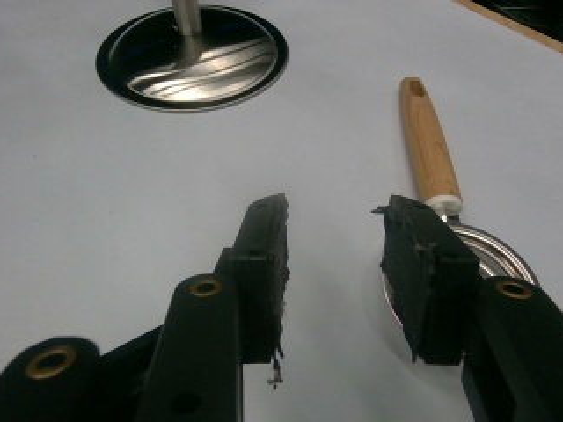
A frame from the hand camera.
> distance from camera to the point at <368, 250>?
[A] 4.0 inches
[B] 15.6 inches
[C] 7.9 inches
C
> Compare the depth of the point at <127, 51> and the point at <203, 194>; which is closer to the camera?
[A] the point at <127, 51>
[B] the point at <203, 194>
B
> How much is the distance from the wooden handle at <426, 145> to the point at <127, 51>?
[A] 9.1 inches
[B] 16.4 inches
A
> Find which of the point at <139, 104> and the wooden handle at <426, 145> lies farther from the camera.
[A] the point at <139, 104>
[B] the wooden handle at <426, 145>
A
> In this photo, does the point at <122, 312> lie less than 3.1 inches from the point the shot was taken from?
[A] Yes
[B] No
B
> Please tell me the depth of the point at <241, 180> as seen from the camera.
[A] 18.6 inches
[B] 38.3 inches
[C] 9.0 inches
C
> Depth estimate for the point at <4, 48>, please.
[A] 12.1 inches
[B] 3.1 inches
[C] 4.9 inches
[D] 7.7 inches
A
